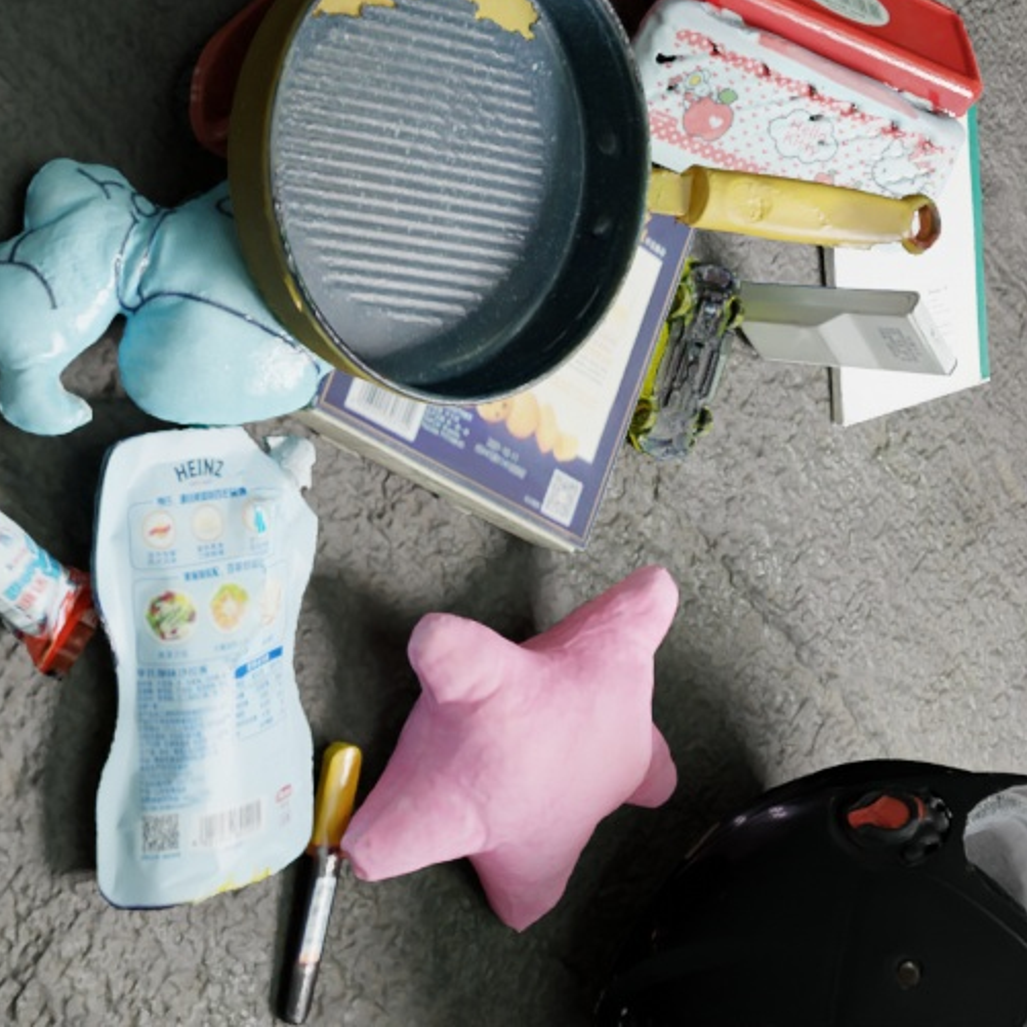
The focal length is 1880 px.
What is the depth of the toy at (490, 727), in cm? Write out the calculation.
Edge pixels: (355, 874), (669, 573)
Actual size ≈ 20.1 cm
Apparent size = √((669 − 355)² + (874 − 573)²) = 435 px
Depth = focal length × actual size ÷ apparent size = 1880 × 20.1 ÷ 435 = 86.9 cm
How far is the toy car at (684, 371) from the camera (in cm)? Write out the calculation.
Edge pixels: (721, 266), (656, 458)
Actual size ≈ 10.3 cm
Apparent size = √((721 − 656)² + (458 − 266)²) = 203 px
Depth = focal length × actual size ÷ apparent size = 1880 × 10.3 ÷ 203 = 95.4 cm
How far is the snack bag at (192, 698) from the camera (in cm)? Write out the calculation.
Edge pixels: (204, 429), (204, 900)
Actual size ≈ 19.2 cm
Apparent size = 900 − 429 = 471 px
Depth = focal length × actual size ÷ apparent size = 1880 × 19.2 ÷ 471 = 76.6 cm
